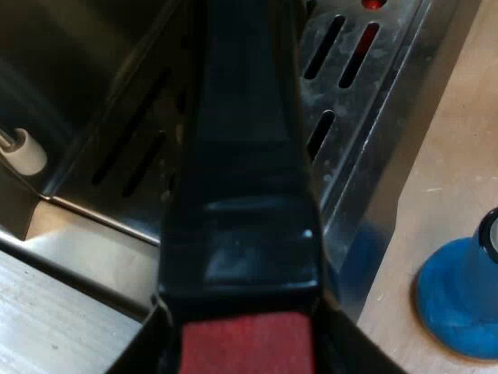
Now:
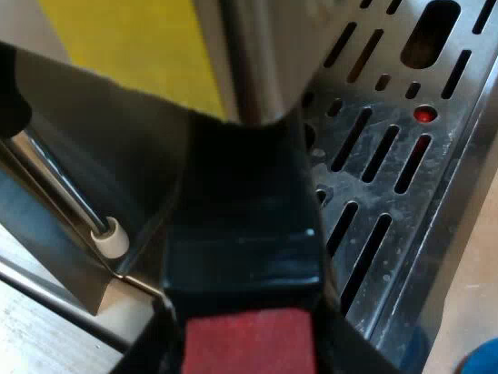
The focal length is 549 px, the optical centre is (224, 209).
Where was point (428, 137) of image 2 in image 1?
[376, 26]
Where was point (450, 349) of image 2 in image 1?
[408, 255]
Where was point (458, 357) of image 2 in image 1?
[417, 262]
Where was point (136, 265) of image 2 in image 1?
[64, 185]
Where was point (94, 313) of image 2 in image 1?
[22, 237]
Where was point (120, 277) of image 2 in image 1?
[47, 199]
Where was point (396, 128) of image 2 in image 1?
[342, 19]
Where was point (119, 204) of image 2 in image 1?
[33, 116]
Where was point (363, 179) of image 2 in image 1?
[306, 76]
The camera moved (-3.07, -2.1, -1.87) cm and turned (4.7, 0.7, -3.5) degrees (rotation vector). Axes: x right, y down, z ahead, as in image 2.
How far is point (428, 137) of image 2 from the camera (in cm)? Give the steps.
Same point in image 1: (376, 26)
Lens distortion: small
With the camera's turn undone = (376, 26) rotated by (-4.7, -0.7, 3.5) degrees = (375, 84)
Parallax in x = 375 - 428 = -53 px
Pixels from centre = 375 - 224 = 151 px
Depth = (focal length × move right - pixels from centre × move ahead) / parallax = (549 × (-3.07) - 151 × (-1.87)) / (-53) = (-1685.43 - (-282.37)) / (-53) = -1403.06 / (-53) = 26.5 cm
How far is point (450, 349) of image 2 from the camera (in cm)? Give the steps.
Same point in image 1: (408, 255)
Lens distortion: small
With the camera's turn undone = (408, 255) rotated by (-4.7, -0.7, 3.5) degrees = (398, 312)
Parallax in x = 398 - 450 = -52 px
Pixels from centre = 398 - 224 = 174 px
Depth = (focal length × move right - pixels from centre × move ahead) / parallax = (549 × (-3.07) - 174 × (-1.87)) / (-52) = (-1685.43 - (-325.38)) / (-52) = -1360.05 / (-52) = 26.2 cm
